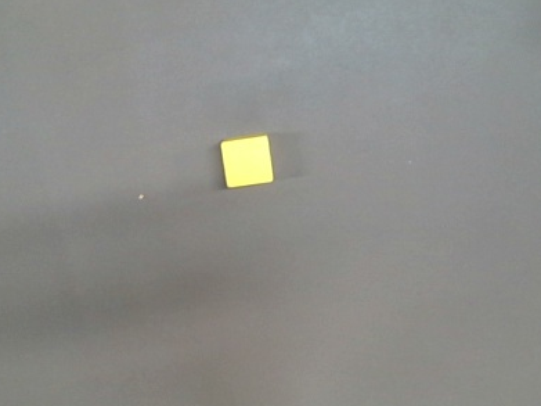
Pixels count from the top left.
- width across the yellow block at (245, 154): 50 mm
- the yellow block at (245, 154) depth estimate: 565 mm
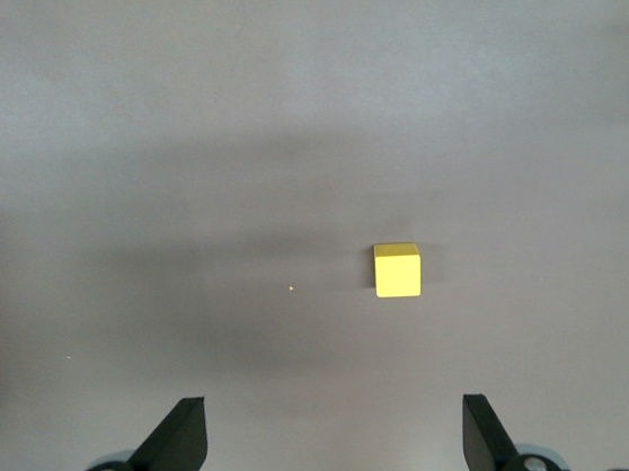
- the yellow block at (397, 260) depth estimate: 484 mm
